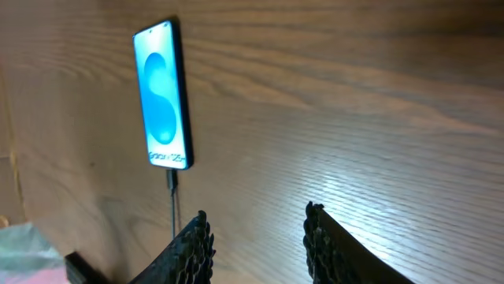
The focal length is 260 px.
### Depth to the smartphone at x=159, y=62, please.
Maybe 0.274 metres.

